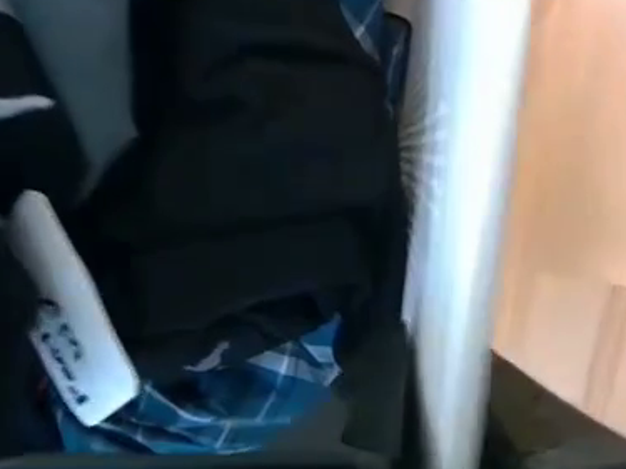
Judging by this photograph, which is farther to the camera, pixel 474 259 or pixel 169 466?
pixel 474 259

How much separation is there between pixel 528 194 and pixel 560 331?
6.9cm

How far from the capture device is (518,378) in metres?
0.075

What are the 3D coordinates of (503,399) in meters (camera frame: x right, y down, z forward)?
(0.025, 0.022, 0.068)

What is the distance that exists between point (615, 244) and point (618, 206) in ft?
0.059

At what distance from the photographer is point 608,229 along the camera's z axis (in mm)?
237

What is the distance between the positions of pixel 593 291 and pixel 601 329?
0.020 meters

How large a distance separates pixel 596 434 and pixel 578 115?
0.696ft

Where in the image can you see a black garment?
[256, 167]

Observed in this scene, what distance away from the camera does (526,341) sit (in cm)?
25.7

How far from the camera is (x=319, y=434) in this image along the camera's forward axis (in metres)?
0.061

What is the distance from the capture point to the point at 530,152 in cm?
24.6

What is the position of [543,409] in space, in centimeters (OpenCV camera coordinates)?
(2.9, 2.2, 6.5)

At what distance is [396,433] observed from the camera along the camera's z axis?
0.202 ft

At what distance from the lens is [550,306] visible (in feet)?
0.823

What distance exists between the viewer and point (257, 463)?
0.113 ft
